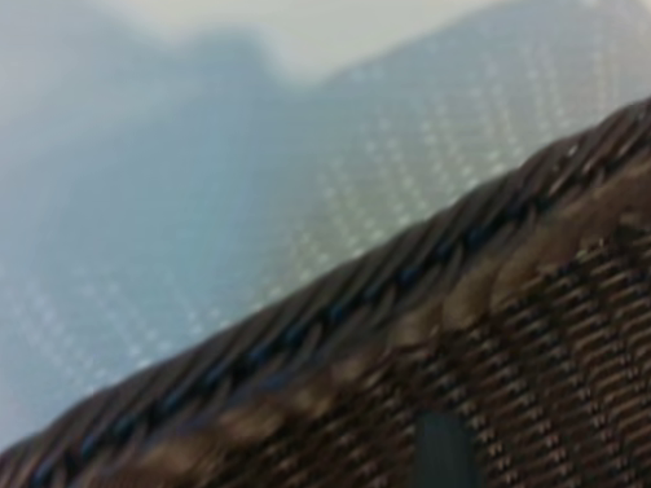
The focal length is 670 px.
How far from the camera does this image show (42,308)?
9.70 inches

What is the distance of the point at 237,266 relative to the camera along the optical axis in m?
0.26

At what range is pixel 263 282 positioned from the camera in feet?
0.85

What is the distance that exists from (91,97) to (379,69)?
0.350ft

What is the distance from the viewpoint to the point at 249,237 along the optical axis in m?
0.26

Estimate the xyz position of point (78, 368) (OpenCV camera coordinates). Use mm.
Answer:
(-90, 45, 249)

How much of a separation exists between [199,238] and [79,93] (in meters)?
0.07

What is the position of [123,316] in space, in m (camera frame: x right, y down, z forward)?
(-0.074, 0.027, 0.251)

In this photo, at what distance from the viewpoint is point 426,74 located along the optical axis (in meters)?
0.25

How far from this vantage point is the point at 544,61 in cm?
24.9

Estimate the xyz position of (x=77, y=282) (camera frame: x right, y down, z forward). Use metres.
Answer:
(-0.090, 0.014, 0.248)

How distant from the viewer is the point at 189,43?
0.25m

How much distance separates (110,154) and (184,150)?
2.6 cm

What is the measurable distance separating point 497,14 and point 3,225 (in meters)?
0.20

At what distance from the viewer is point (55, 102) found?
0.25 m

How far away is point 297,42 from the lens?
0.823 feet

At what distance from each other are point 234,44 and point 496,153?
0.11 metres
